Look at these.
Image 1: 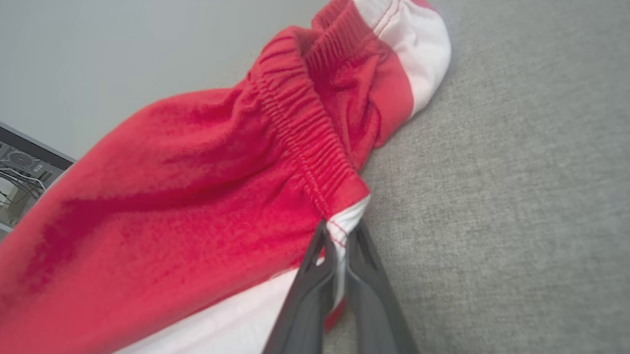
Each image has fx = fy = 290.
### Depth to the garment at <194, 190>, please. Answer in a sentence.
Relative to the camera, the garment at <194, 190> sits at a depth of 0.110 m.

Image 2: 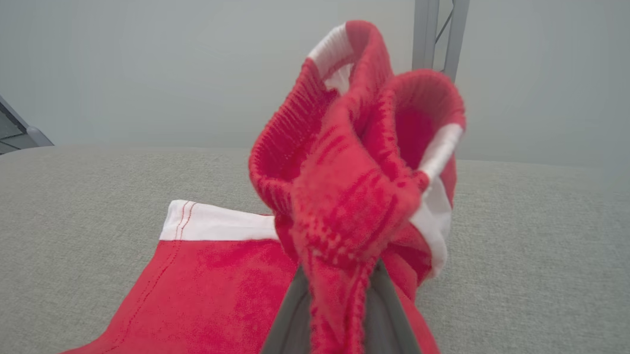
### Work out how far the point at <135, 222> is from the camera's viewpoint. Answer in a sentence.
The distance from the camera to the point at <135, 222> is 0.281 m.

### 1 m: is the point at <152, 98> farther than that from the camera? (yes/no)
no

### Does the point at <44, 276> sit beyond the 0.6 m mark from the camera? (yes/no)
no

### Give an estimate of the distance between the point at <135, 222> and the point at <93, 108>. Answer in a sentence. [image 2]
As the crow flies, the point at <135, 222> to the point at <93, 108> is 0.565 m.

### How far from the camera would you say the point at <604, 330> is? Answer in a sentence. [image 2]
The photo places the point at <604, 330> at a depth of 0.139 m.

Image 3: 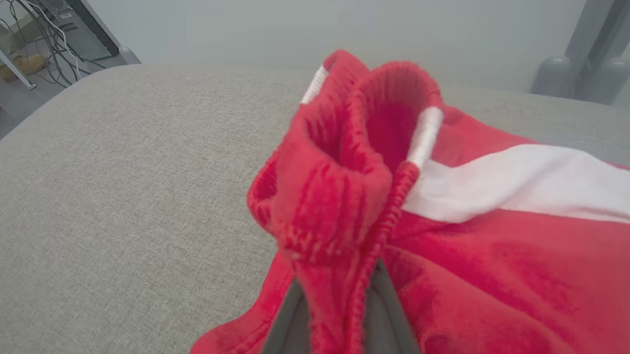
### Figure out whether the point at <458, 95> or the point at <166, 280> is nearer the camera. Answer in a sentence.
Weighing the point at <166, 280> against the point at <458, 95> for camera distance, the nearer is the point at <166, 280>.

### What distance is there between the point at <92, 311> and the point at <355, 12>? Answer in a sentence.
The Euclidean distance from the point at <92, 311> to the point at <355, 12> measures 0.486 m.

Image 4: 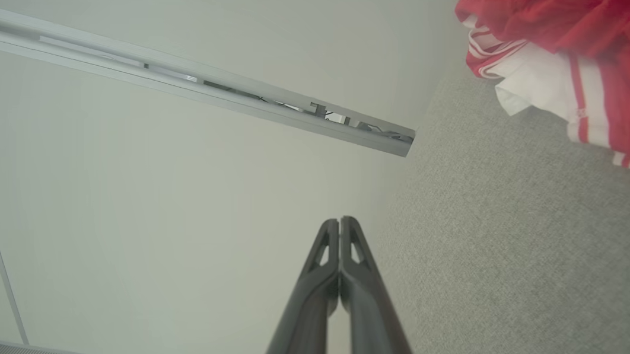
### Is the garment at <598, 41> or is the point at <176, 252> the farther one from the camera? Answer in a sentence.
When the garment at <598, 41> and the point at <176, 252> are compared by camera distance, the farther is the point at <176, 252>.

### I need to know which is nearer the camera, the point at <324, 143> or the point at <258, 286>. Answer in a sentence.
Looking at the point at <324, 143> and the point at <258, 286>, the camera sits closer to the point at <324, 143>.

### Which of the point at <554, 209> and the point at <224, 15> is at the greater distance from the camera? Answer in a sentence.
When the point at <554, 209> and the point at <224, 15> are compared by camera distance, the farther is the point at <224, 15>.

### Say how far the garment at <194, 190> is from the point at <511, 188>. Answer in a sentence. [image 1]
The point at <511, 188> lies at a distance from the garment at <194, 190> of about 0.106 m.

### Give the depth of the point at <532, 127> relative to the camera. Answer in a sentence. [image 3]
The distance from the camera to the point at <532, 127> is 0.181 m.

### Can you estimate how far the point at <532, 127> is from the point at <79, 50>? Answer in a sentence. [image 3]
Going straight from the point at <79, 50> to the point at <532, 127> covers 1.424 m.

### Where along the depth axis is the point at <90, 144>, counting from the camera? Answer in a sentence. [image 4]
Looking through the camera, the point at <90, 144> is about 0.713 m away.

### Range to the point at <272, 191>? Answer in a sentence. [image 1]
Measured from the camera, the point at <272, 191> is 0.111 m away.

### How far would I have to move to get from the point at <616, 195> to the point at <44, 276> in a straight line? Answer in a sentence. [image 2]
A straight line from the point at <616, 195> to the point at <44, 276> would be 0.476 m long.

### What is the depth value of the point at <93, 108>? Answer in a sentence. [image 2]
The estimated depth of the point at <93, 108> from the camera is 0.696 m.

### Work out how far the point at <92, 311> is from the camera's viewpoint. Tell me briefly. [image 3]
The scene depth at the point at <92, 311> is 0.174 m.

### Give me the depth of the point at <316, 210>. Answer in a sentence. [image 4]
The camera sees the point at <316, 210> at a depth of 0.750 m.

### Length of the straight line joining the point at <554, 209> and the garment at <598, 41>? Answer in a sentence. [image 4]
Measured point to point, the point at <554, 209> and the garment at <598, 41> are 0.103 m apart.

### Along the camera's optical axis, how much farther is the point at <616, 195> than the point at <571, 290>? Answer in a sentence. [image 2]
Compared with the point at <571, 290>, the point at <616, 195> is farther from the lens by 0.050 m.

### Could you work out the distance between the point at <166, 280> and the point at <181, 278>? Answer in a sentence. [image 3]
distance from the point at <166, 280> to the point at <181, 278> is roughly 0.009 m

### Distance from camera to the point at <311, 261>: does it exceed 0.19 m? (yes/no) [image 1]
no

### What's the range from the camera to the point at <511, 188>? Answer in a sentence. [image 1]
The distance between the lens and the point at <511, 188> is 0.084 m.

